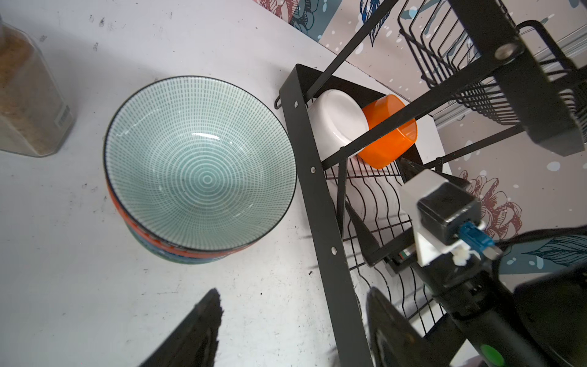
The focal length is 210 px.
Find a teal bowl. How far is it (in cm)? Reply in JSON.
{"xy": [200, 162], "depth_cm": 16.8}
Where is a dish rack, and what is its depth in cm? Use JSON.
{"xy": [480, 68], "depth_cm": 13.5}
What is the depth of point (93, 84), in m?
0.220
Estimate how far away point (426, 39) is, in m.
0.551
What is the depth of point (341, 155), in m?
0.236
